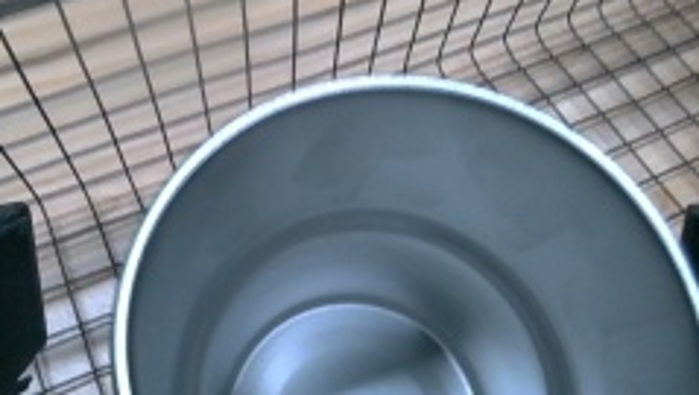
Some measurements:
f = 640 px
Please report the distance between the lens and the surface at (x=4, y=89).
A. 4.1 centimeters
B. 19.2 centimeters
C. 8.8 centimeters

B

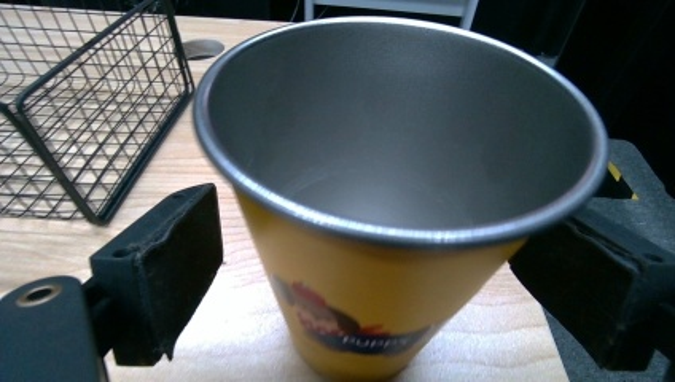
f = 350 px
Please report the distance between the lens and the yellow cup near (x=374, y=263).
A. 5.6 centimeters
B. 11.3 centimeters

A

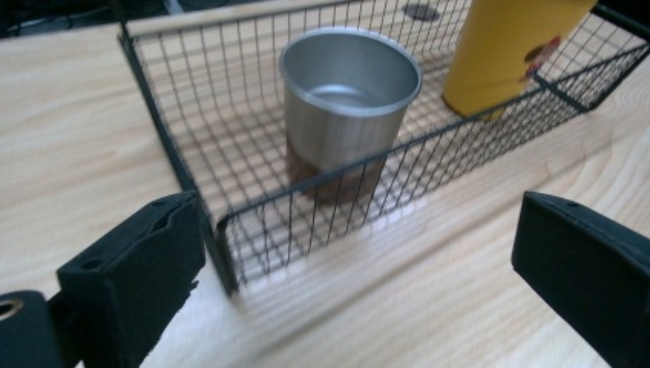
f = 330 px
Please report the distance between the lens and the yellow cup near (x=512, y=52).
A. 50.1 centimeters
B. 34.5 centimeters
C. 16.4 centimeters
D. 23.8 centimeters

D

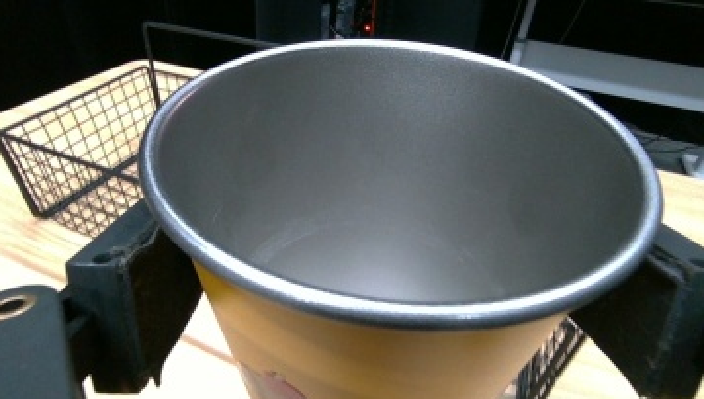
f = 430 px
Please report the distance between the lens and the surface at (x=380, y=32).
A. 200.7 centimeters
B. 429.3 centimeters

A

